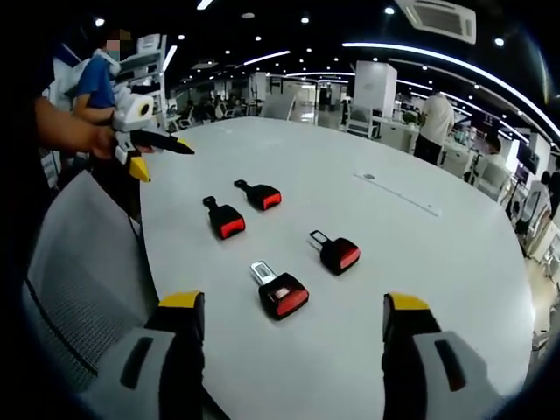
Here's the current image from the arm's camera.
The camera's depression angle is 35 deg.
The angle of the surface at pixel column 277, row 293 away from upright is 86 deg.
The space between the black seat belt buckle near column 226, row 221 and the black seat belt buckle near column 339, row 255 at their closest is 11.2 cm.
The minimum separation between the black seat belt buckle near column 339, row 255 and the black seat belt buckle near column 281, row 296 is 5.8 cm.
